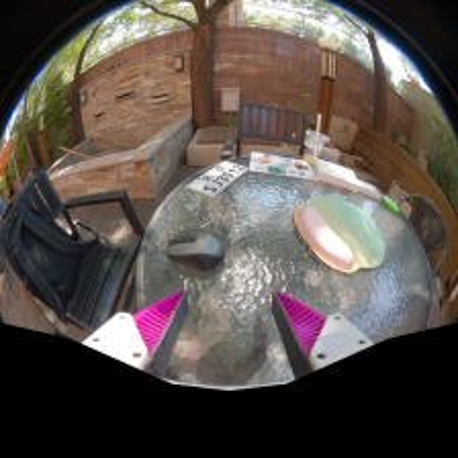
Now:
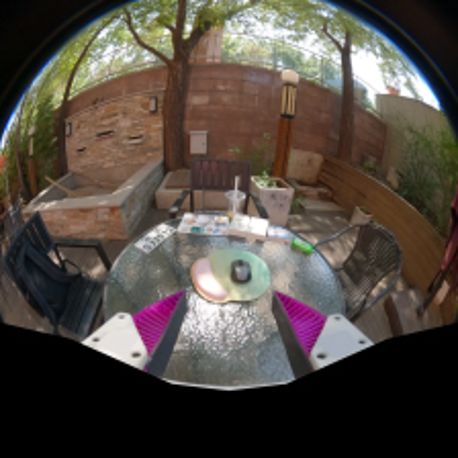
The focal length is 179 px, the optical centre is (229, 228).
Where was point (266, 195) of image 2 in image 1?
hidden
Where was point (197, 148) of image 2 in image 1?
[229, 105]
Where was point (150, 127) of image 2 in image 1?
[176, 85]
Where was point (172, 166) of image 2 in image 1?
[202, 123]
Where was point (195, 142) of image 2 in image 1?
[227, 98]
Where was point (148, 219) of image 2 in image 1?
[178, 176]
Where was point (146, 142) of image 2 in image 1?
[172, 99]
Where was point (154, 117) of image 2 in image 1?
[180, 75]
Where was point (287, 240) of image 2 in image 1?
[377, 196]
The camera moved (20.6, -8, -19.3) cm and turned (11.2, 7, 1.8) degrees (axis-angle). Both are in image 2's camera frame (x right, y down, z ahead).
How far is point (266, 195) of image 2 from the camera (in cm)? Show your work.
Same point in image 1: hidden, so can't triangulate
Estimated depth ≈ 189.7 cm
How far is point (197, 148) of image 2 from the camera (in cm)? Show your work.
Same point in image 1: (229, 105)
Lens distortion: too large to triangulate
Estimated depth ≈ 308.6 cm
